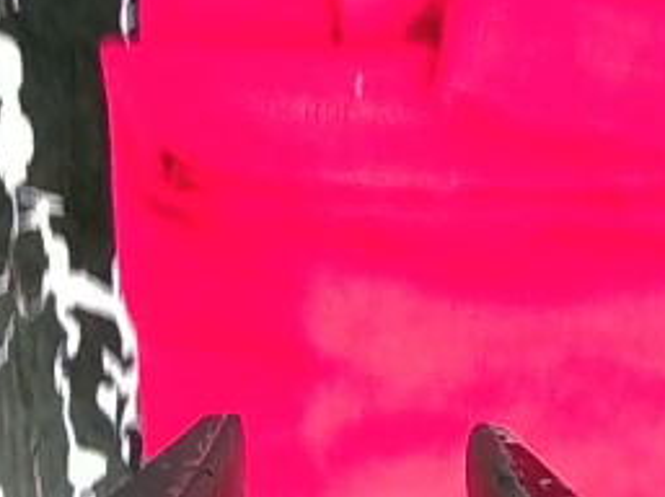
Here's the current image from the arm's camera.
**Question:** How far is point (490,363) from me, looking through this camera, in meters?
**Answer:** 0.228m.

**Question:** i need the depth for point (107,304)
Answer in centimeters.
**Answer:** 21.9cm.

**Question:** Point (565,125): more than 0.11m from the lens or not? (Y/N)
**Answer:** Y.

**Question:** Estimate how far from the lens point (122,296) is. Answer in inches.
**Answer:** 8.6in.

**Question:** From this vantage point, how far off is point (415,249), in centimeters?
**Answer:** 22.2cm.

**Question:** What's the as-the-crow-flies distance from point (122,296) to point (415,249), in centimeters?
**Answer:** 6.4cm.

